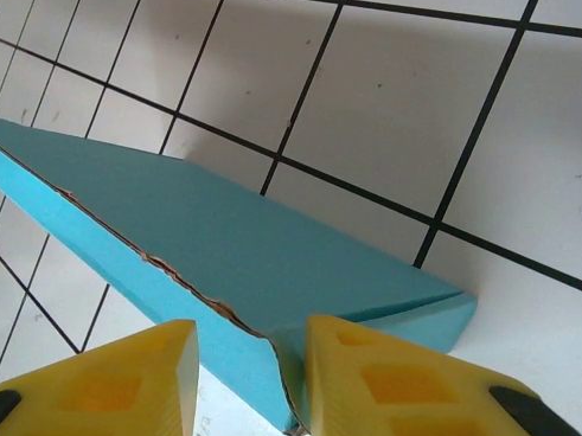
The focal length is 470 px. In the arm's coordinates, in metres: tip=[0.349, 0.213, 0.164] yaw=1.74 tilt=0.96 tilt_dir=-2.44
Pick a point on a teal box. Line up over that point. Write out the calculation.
Teal box: pixel (190, 244)
Where the gripper would land: (257, 341)
Gap right in the picture: about -0.032 m
Gap up in the picture: about 0.025 m
Picture right, in the arm's axes = (cos(yaw), sin(yaw)) = (cos(1.74), sin(1.74)) = (-0.168, 0.986)
Picture up, in the arm's axes = (-sin(yaw), cos(yaw)) = (-0.986, -0.168)
Move = gap right * picture right + gap up * picture up = -0.032 * (-0.168, 0.986) + 0.025 * (-0.986, -0.168) = (-0.019, -0.036) m
New position = tip + move = (0.349, 0.213) + (-0.019, -0.036) = (0.330, 0.177) m
Distance to move = sqrt((-0.019)^2 + (-0.036)^2) = 0.041 m
Lined up before the move (within 0.02 m)? 0.041 >= 0.02, so no
